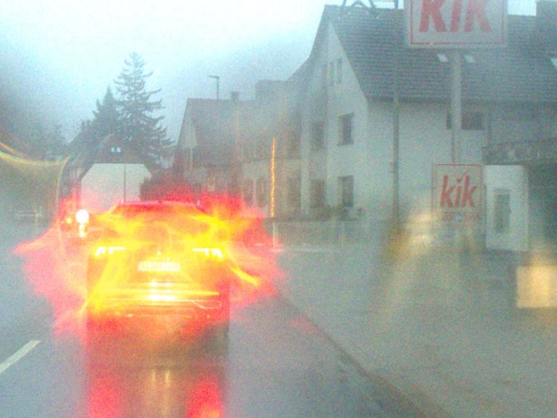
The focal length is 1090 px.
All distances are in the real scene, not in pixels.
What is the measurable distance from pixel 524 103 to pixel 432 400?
44.3m

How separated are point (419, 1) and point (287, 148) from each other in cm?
4422

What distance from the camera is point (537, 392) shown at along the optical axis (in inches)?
347

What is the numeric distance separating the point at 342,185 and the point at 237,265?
1614 inches

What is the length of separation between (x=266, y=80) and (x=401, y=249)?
47.4 metres

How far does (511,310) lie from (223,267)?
5.00 m

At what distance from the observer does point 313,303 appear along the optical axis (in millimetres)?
17953

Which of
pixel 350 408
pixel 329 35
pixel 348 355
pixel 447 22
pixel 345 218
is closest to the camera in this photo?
pixel 350 408

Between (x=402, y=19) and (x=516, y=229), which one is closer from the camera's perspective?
(x=402, y=19)

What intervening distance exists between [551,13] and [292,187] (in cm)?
1819

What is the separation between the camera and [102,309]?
12.6 m

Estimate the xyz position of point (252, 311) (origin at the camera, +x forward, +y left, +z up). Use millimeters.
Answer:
(12765, 311, -1138)

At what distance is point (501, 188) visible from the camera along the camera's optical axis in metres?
40.8

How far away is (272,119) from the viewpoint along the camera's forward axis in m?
65.7

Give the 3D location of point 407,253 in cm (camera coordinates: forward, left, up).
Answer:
(2215, -257, -86)

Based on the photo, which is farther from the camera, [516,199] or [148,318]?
[516,199]

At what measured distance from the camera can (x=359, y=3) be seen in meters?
22.9

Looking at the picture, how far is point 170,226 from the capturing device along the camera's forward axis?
12.8m

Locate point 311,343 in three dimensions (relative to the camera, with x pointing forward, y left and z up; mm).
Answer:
(13234, -399, -1549)

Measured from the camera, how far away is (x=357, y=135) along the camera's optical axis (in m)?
51.0

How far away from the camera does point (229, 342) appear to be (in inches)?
505

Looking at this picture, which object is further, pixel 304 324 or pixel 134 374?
pixel 304 324

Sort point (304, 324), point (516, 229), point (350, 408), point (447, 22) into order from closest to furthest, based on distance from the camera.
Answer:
point (350, 408) → point (304, 324) → point (447, 22) → point (516, 229)
